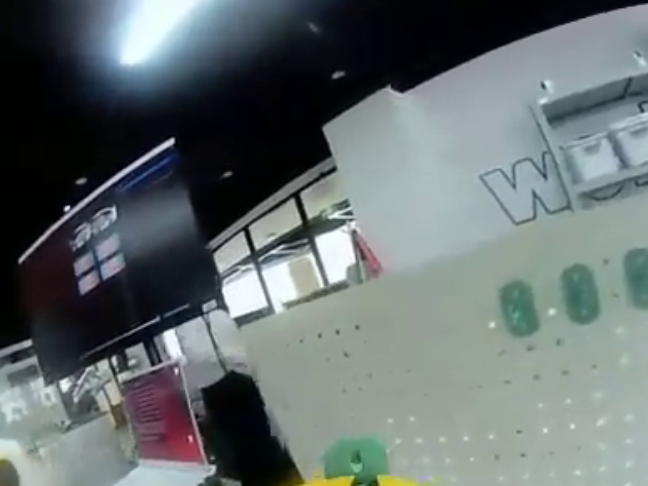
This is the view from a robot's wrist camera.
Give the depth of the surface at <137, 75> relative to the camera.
181.4 cm.

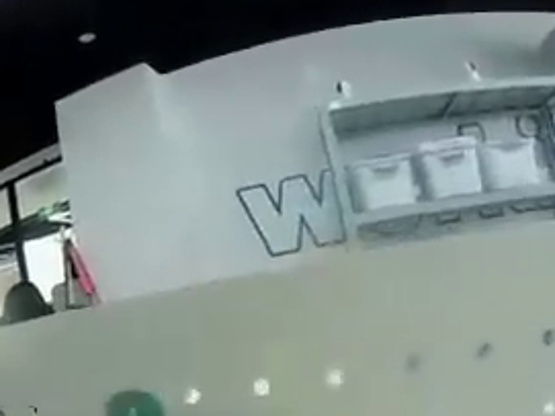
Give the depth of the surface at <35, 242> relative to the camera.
349.8 cm.

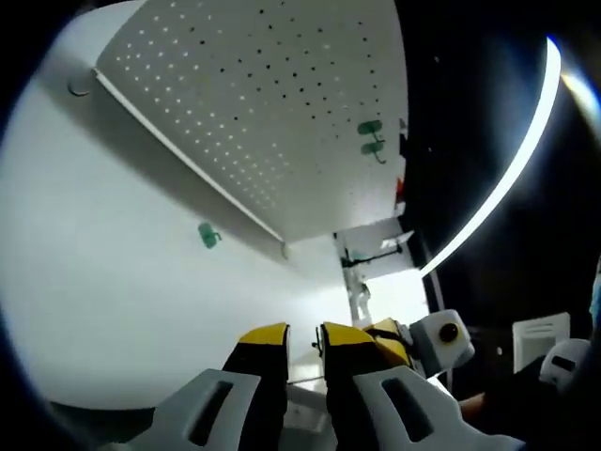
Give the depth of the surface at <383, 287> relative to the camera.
487.8 cm.

